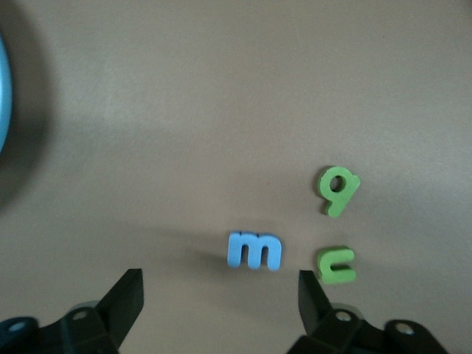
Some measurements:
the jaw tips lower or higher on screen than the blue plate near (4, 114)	Lower
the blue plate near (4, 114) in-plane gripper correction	Left 13.1 centimetres; up 10.1 centimetres
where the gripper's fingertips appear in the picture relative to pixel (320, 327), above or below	Above
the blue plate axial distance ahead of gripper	1.6 centimetres
